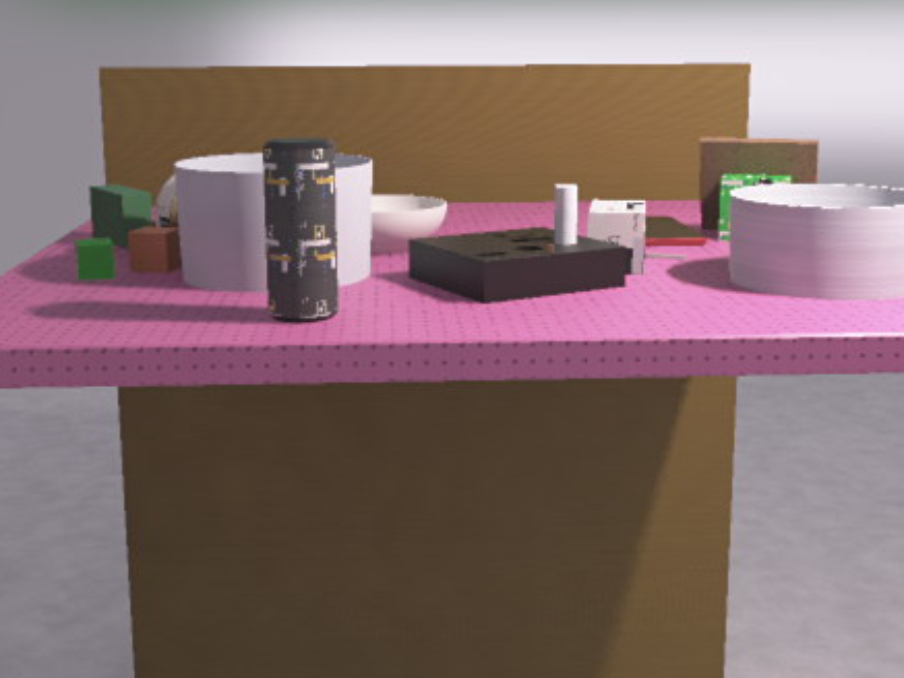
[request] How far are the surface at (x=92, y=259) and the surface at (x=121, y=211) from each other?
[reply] 16.5 cm
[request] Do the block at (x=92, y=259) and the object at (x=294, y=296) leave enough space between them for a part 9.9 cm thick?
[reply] yes
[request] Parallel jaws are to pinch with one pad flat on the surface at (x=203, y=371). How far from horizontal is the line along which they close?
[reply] 1 degree
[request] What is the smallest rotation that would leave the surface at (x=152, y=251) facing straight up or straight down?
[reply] 90 degrees
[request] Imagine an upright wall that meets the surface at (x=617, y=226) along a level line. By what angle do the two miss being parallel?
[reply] 0 degrees
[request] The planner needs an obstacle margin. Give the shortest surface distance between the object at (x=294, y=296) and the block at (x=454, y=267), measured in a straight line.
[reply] 11.5 cm
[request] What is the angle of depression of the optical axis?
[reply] 14 degrees
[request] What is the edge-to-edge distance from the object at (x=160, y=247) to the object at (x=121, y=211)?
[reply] 9.8 cm
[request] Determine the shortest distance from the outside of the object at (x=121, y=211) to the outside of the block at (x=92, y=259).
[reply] 12.0 cm
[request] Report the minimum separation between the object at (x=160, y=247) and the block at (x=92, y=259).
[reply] 1.6 cm
